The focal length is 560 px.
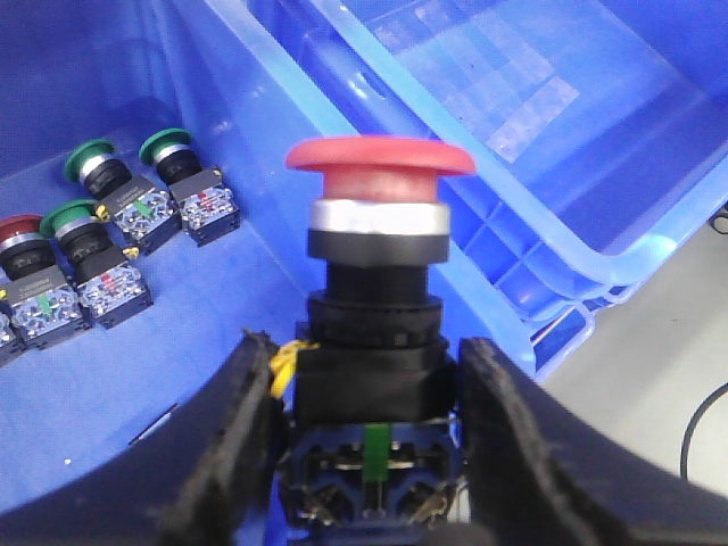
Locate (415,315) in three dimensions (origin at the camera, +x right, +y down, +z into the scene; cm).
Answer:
(1.0, 1.3, 10.7)

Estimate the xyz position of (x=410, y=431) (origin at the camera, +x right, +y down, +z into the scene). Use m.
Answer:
(0.008, 0.034, 0.104)

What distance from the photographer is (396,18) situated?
53.8cm

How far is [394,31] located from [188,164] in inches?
9.85

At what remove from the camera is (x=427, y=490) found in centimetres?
10.6

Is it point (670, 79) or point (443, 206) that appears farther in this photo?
point (670, 79)

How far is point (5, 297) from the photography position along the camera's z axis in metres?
0.331

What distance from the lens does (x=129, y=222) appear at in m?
0.362

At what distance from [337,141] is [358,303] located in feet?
0.101

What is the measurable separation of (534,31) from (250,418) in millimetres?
581

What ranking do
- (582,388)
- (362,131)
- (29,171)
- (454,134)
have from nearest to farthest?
(454,134) → (362,131) → (29,171) → (582,388)

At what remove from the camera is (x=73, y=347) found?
1.150 ft

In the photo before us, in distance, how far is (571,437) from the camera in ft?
0.246

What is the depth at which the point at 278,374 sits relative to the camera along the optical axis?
0.333ft

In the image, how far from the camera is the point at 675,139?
550mm

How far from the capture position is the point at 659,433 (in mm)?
1159

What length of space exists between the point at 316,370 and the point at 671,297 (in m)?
1.434

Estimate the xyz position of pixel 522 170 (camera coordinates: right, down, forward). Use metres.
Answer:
(0.138, -0.070, 0.492)

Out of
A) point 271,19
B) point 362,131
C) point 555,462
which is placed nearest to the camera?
point 555,462

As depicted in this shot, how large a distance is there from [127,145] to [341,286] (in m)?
0.363

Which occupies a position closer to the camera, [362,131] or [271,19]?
[362,131]

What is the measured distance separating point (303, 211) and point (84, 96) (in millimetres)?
177

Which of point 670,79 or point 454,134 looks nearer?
point 454,134
